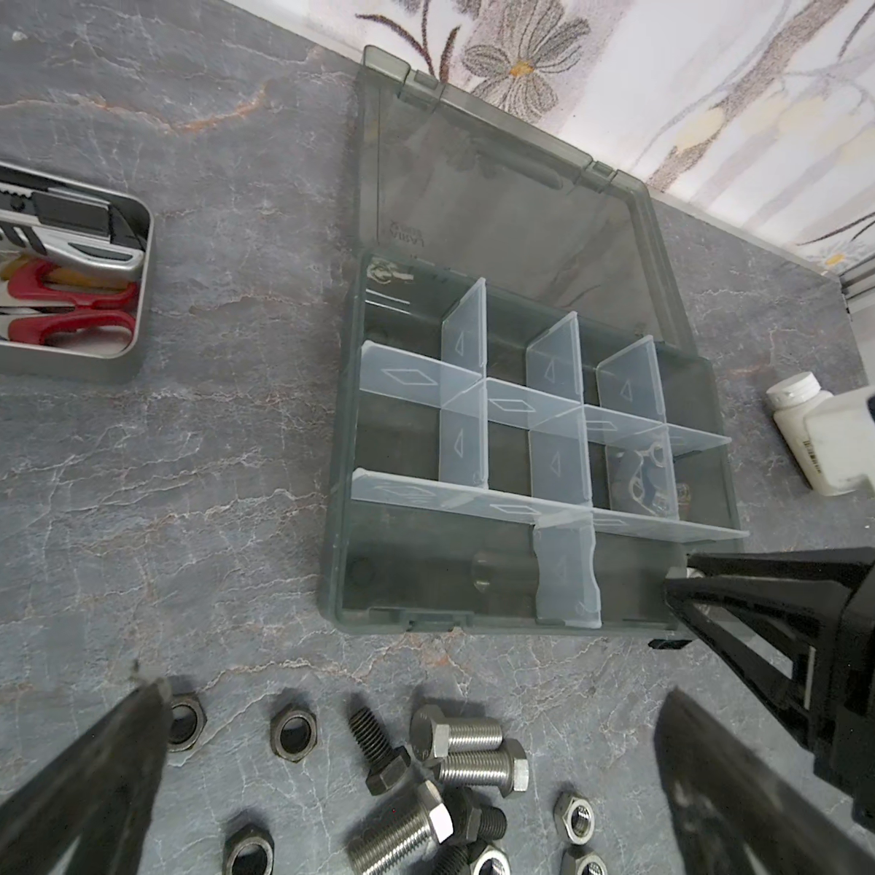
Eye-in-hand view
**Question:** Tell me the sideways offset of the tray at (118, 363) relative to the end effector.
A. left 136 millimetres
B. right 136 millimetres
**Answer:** A.

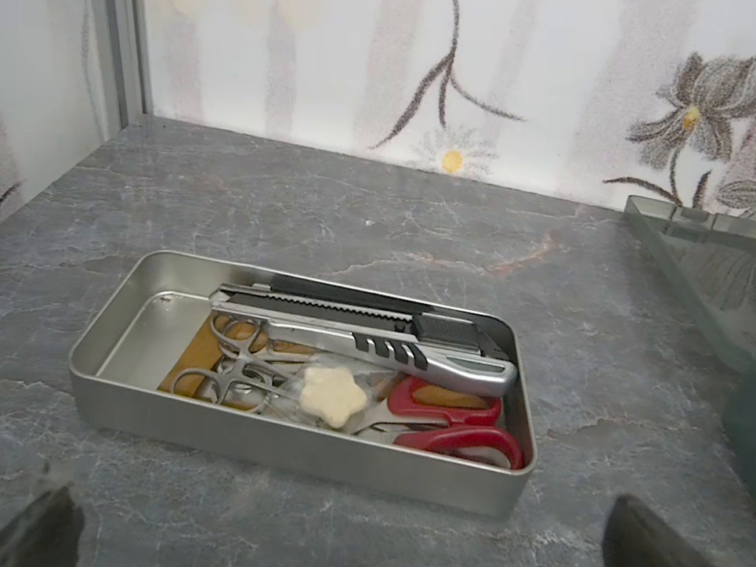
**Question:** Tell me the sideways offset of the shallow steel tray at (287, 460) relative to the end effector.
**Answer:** left 20 millimetres

